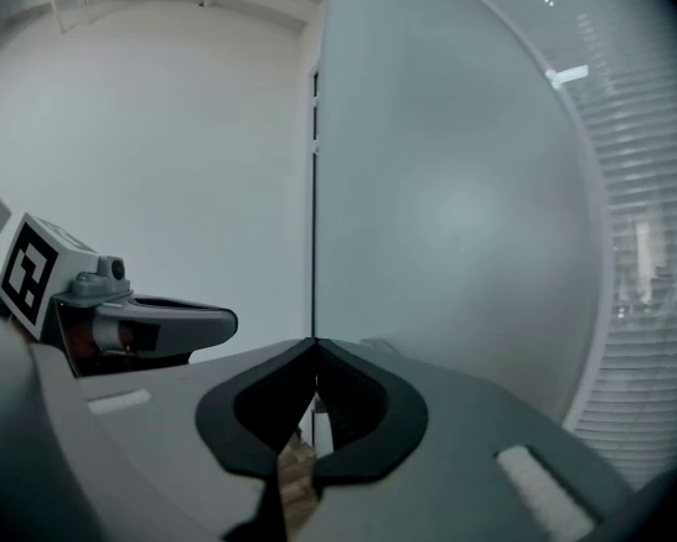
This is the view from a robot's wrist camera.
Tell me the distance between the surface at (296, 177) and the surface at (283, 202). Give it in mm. 145 mm.
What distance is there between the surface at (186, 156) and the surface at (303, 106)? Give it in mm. 708 mm.
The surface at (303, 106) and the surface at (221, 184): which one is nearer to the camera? The surface at (221, 184).
